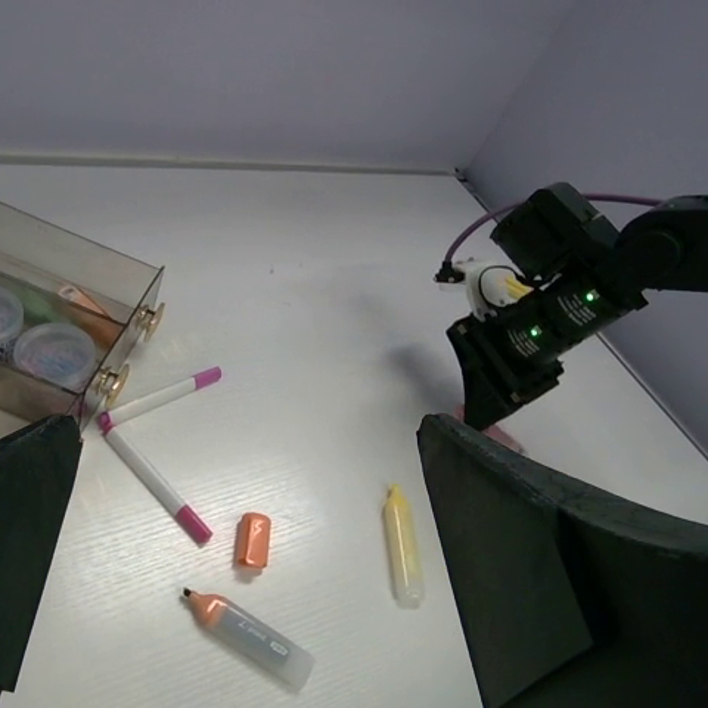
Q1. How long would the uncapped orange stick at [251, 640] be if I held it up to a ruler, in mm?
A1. around 104 mm

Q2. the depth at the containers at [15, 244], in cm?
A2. around 53.7 cm

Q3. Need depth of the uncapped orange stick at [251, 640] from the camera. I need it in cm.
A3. around 39.6 cm

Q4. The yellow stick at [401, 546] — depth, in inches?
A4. around 18.9 in

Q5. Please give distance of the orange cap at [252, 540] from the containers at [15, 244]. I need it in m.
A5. around 0.348 m

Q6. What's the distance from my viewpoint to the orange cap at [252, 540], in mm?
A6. around 439 mm

